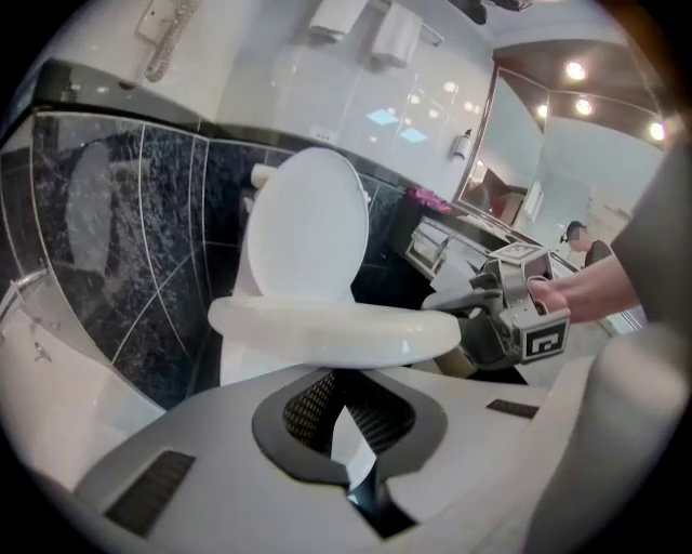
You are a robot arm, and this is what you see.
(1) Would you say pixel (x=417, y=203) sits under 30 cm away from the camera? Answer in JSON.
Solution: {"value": false}
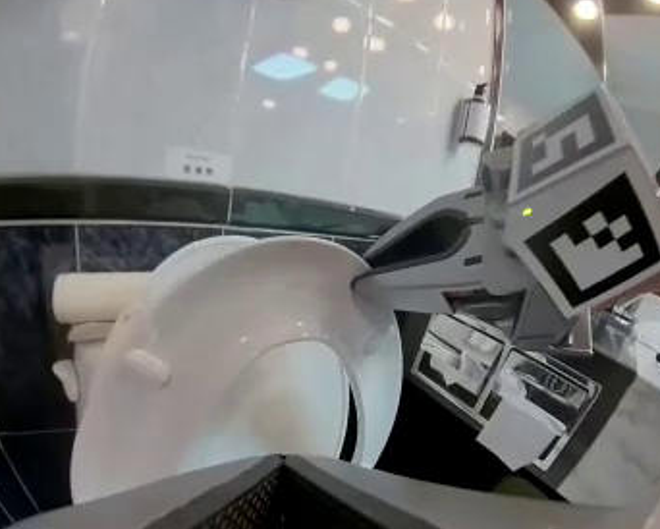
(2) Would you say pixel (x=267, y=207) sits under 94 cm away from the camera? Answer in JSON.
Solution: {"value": true}
